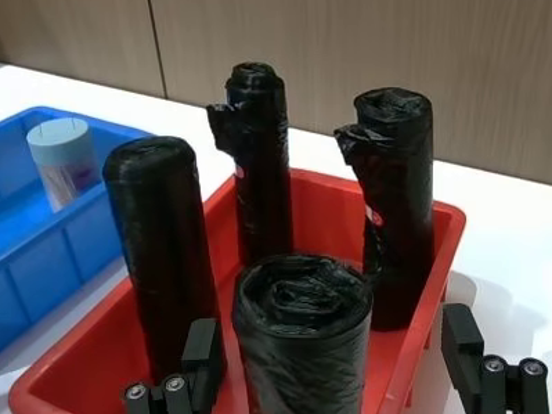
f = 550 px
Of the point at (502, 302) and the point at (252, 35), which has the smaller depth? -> the point at (502, 302)
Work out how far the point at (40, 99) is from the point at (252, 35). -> roughly 12.7 inches
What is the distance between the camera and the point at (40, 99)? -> roughly 29.0 inches
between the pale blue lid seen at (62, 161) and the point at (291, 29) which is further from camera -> the point at (291, 29)
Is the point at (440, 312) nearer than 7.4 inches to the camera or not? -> no
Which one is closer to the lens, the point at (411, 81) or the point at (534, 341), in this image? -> the point at (534, 341)
